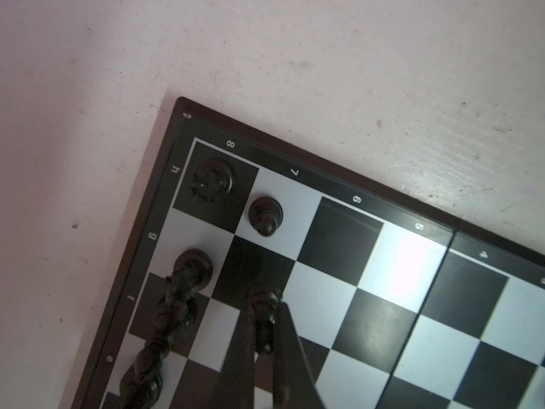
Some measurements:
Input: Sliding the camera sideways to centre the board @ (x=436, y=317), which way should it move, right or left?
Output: Right
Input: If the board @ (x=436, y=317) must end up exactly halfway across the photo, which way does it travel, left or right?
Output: Left
